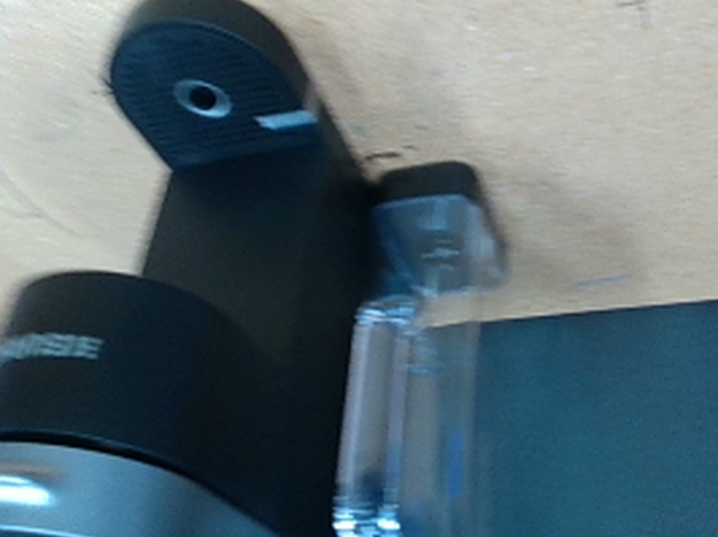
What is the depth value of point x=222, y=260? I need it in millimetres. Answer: 496mm
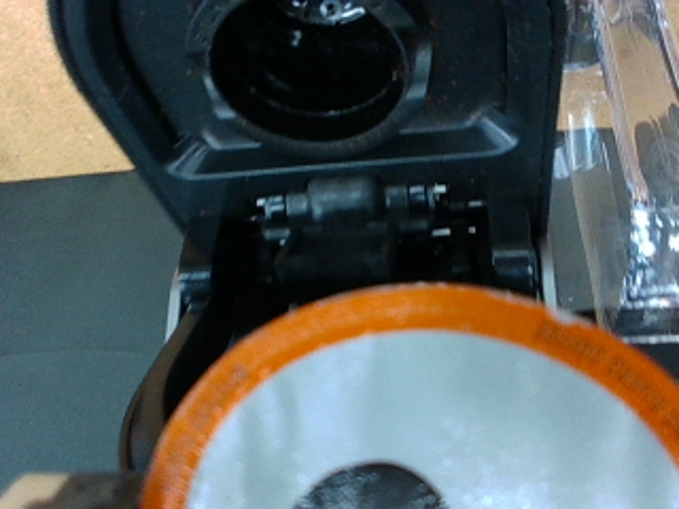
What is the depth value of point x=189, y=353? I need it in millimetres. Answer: 180mm
